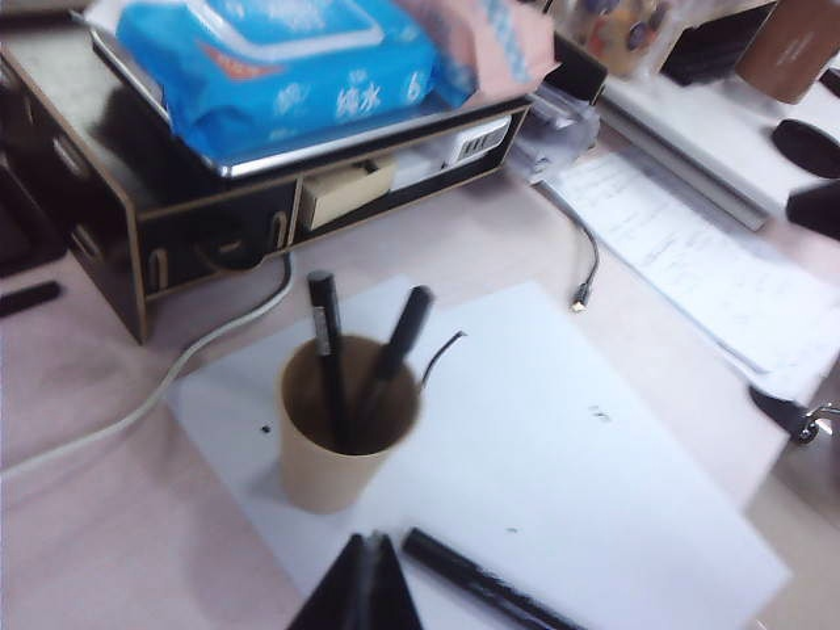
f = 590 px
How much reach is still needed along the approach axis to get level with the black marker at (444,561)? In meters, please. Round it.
The black marker at (444,561): 0.17 meters.
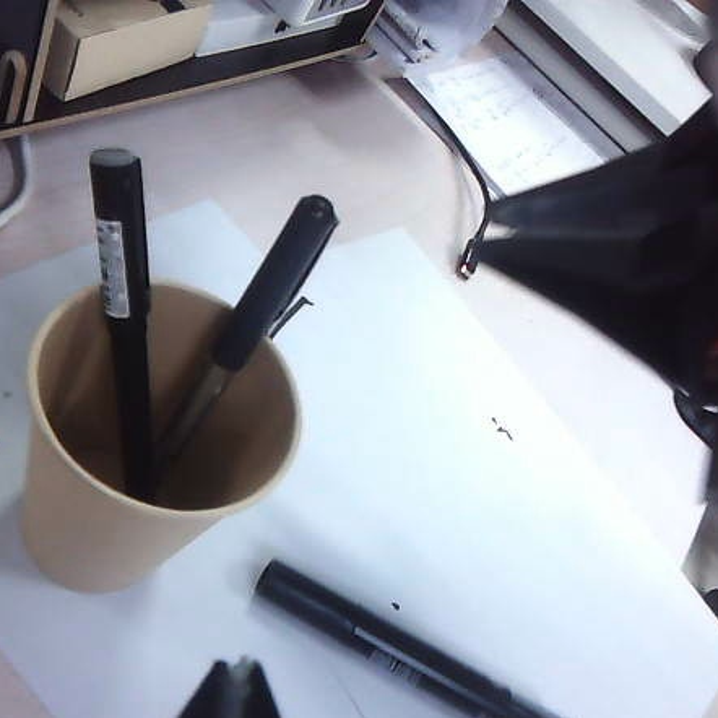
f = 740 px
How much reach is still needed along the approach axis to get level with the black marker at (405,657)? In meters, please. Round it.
The black marker at (405,657): 0.14 meters.
